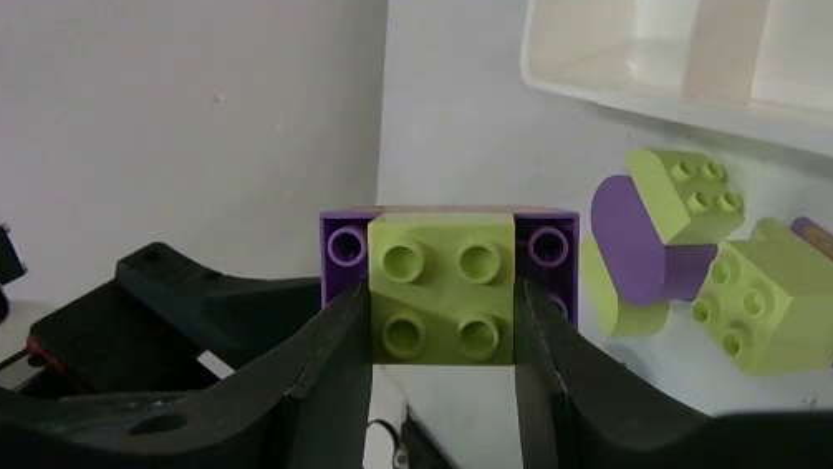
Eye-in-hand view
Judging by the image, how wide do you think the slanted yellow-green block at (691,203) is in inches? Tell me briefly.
I'd put it at 1.4 inches.
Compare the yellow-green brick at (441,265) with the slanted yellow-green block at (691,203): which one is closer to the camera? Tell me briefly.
The yellow-green brick is closer to the camera.
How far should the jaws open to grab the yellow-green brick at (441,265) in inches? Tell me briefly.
Around 1.2 inches across.
